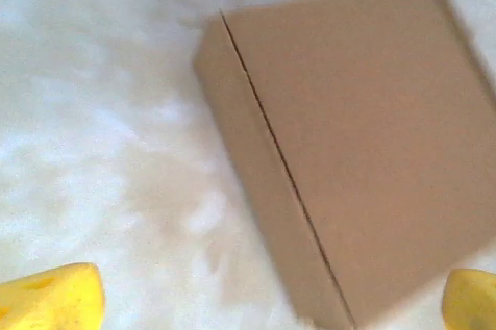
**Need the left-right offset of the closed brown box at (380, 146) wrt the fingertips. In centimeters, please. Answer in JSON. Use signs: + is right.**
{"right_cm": 5.2}

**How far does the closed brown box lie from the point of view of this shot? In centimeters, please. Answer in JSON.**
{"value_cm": 19.8}

